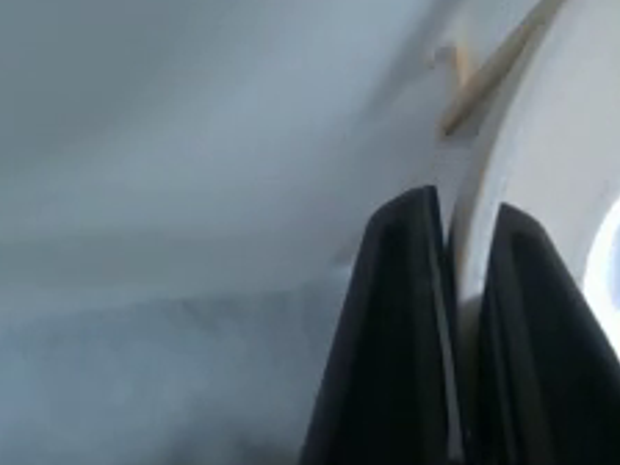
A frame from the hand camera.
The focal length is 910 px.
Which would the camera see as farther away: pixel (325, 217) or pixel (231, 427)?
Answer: pixel (231, 427)
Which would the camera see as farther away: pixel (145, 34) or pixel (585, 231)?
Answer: pixel (145, 34)
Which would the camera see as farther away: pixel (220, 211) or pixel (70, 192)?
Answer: pixel (220, 211)
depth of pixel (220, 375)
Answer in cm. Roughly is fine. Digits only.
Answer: 89
